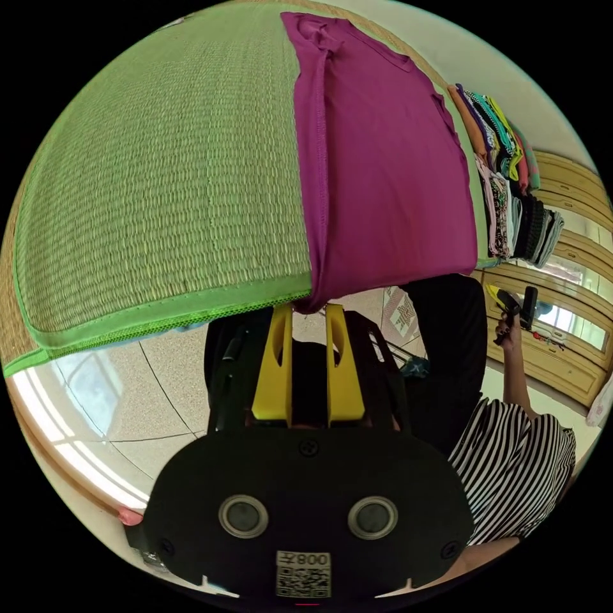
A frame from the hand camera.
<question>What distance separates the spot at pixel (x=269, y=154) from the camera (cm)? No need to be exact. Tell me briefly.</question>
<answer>Its depth is about 15 centimeters.</answer>
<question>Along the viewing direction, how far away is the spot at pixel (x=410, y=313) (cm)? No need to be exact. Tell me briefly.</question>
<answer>It's roughly 189 centimeters from the lens.</answer>
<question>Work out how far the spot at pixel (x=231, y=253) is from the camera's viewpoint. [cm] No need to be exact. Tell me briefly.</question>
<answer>Approximately 15 centimeters.</answer>
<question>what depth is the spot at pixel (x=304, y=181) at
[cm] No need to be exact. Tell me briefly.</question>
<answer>It's about 17 centimeters away.</answer>
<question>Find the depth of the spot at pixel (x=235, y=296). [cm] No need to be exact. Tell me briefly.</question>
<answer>Approximately 16 centimeters.</answer>
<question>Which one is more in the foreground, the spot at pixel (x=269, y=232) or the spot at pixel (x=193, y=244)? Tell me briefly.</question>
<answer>The spot at pixel (x=193, y=244).</answer>
